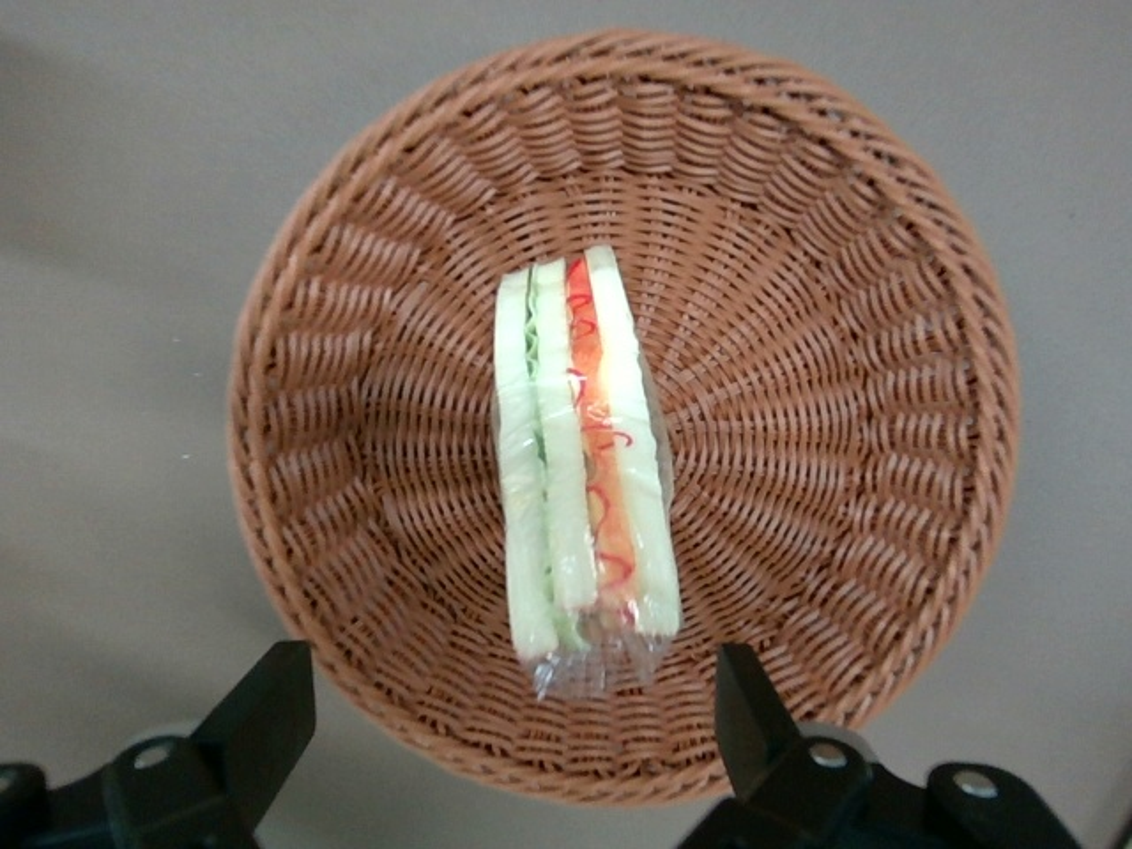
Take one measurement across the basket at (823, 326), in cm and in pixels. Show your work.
Actual size: about 29.0 cm
Edge pixels: (270, 591), (975, 239)
Size in the image = sqrt((975 - 270)^2 + (591 - 239)^2) = 788 px
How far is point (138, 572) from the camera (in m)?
0.322
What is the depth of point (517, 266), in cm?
27.9
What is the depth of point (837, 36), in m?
0.279
